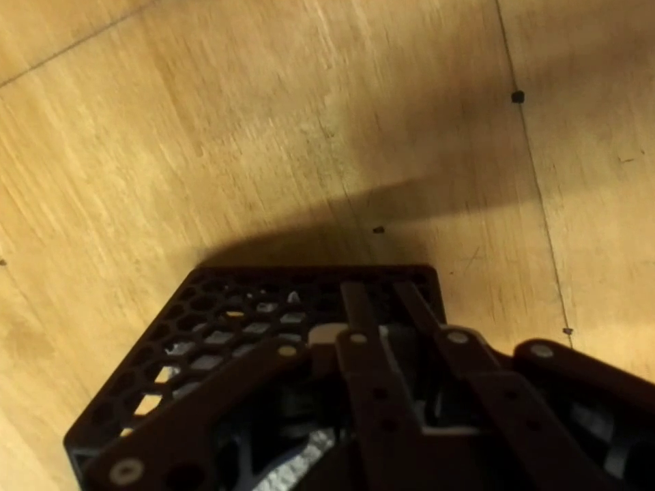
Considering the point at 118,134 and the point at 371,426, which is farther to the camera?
the point at 118,134

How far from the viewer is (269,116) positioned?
0.244 metres

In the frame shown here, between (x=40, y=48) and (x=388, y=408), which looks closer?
(x=388, y=408)

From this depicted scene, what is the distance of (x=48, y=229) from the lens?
11.17 inches

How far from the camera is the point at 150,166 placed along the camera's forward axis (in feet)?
0.856

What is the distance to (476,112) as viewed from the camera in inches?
9.24

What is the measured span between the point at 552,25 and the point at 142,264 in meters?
0.238

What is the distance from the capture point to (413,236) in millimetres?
263

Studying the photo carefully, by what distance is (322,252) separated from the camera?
272 millimetres

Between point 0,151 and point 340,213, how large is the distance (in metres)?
0.192

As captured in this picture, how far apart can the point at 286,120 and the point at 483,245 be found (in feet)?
0.386

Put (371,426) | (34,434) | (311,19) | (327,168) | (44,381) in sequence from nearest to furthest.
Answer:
(371,426) < (311,19) < (327,168) < (44,381) < (34,434)

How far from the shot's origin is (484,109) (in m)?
0.234

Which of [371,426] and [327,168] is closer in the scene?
[371,426]

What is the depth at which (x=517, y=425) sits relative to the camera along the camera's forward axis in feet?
0.282

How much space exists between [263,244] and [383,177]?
0.074m

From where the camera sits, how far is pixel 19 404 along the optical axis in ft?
1.143

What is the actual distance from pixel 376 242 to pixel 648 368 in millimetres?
160

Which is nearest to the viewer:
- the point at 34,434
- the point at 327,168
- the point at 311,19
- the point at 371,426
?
the point at 371,426

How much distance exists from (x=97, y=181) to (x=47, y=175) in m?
0.030

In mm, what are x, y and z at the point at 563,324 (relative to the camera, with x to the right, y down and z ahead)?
(124, 42, 275)

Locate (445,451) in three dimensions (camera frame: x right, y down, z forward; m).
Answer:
(0.020, 0.035, 0.086)

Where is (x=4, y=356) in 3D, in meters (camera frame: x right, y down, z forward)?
(-0.224, 0.078, 0.331)
